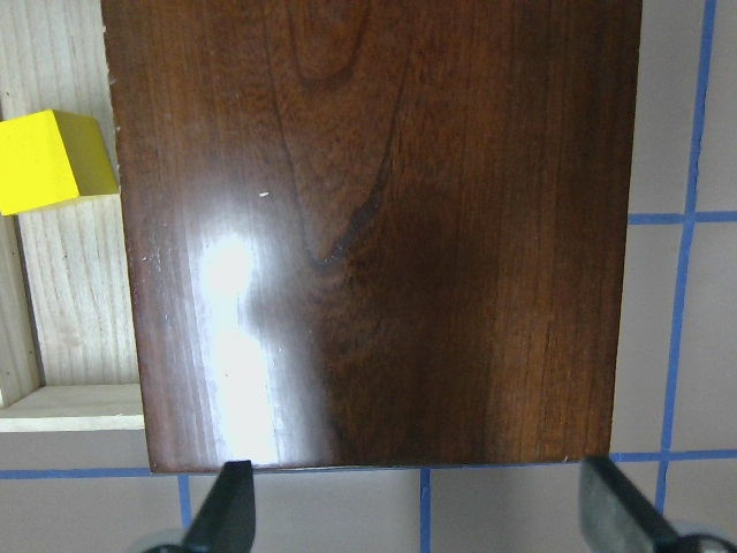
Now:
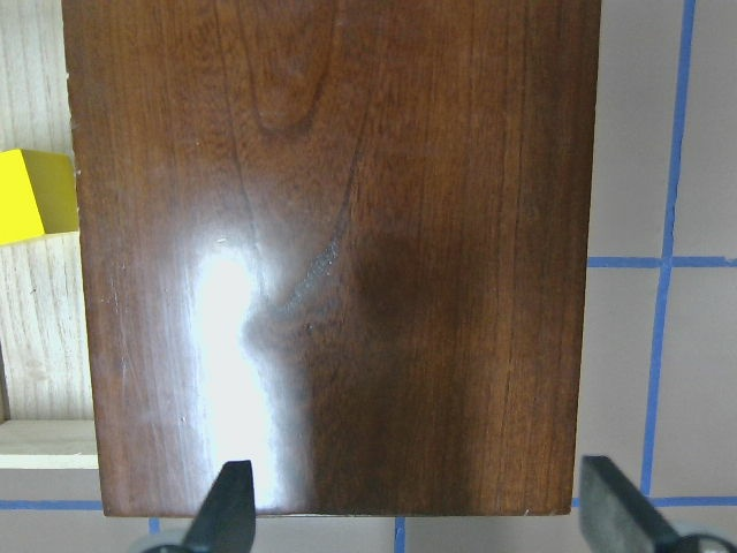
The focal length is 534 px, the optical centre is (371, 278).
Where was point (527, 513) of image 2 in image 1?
[567, 459]
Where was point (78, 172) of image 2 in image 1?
[118, 128]
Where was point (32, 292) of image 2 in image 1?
[64, 257]
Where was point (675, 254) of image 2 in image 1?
[698, 209]
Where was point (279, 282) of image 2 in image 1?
[321, 236]
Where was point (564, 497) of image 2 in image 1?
[603, 443]
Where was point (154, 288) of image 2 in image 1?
[197, 244]
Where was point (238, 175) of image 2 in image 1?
[279, 128]
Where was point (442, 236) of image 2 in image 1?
[484, 186]
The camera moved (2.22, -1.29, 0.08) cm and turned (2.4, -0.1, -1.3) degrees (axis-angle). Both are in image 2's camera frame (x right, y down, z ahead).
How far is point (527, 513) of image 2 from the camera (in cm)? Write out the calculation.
Match in image 1: (567, 459)
Lens distortion: small
With the camera's turn undone = (567, 459) rotated by (-2.4, 0.1, 1.3) degrees = (567, 489)
Parallax in x = 567 − 527 = 40 px
Pixels from centre = 567 − 371 = 196 px
Depth = (focal length × move right − pixels from centre × move ahead) ÷ parallax = (534 × 2.22 − 196 × 0.08) ÷ 40 = (1185.48 − 15.68) ÷ 40 = 1169.8 ÷ 40 = 29.2 cm
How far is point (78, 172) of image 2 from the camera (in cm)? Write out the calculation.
Match in image 1: (118, 128)
Lens distortion: small
With the camera's turn undone = (118, 128) rotated by (-2.4, 0.1, 1.3) degrees = (125, 146)
Parallax in x = 125 − 78 = 47 px
Pixels from centre = 125 − 371 = -246 px
Depth = (focal length × move right − pixels from centre × move ahead) ÷ parallax = (534 × 2.22 − (-246) × 0.08) ÷ 47 = (1185.48 − (-19.68)) ÷ 47 = 1205.16 ÷ 47 = 25.6 cm
